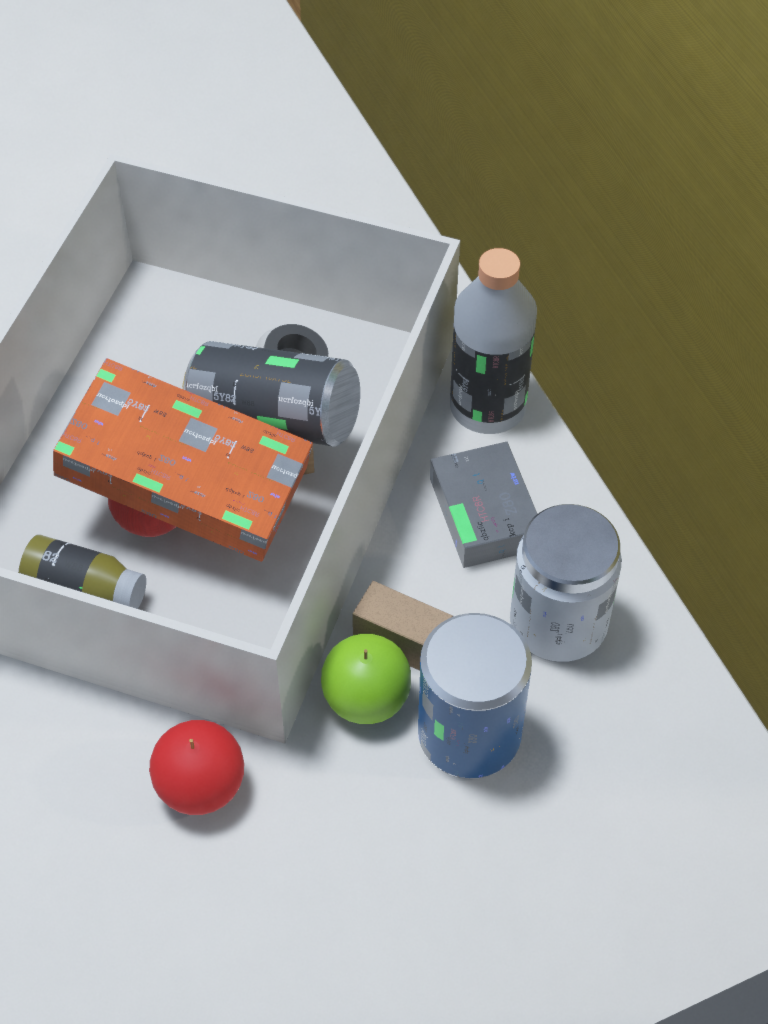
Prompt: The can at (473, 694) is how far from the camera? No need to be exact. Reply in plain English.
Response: Measured from the camera, the can at (473, 694) is 1.1 meters away.

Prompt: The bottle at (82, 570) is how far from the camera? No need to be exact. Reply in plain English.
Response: Measured from the camera, the bottle at (82, 570) is 1.2 meters away.

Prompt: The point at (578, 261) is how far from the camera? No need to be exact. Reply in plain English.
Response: Measured from the camera, the point at (578, 261) is 1.9 meters away.

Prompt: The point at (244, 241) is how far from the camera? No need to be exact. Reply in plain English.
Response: Measured from the camera, the point at (244, 241) is 1.4 meters away.

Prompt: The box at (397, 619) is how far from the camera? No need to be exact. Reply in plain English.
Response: Measured from the camera, the box at (397, 619) is 1.2 meters away.

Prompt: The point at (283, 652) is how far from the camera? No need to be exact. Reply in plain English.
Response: Measured from the camera, the point at (283, 652) is 1.1 meters away.

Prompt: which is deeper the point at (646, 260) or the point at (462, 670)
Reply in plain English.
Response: When the point at (646, 260) and the point at (462, 670) are compared by camera distance, the farther is the point at (646, 260).

